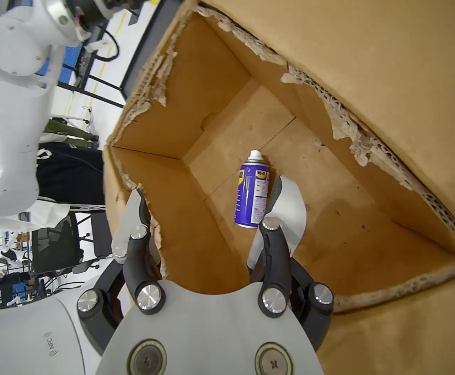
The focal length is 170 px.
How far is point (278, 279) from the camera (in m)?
0.066
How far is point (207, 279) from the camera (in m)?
0.235
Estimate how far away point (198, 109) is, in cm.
30.6
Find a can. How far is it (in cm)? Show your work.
Pixel: (252, 192)
Edges: (248, 227), (257, 150)
Apparent size = √((257 - 248)² + (227 - 150)²) = 78 px
Physical size ≈ 11.3 cm
Depth = focal length · physical size / apparent size = 170 · 11.3 / 78 = 24.6 cm
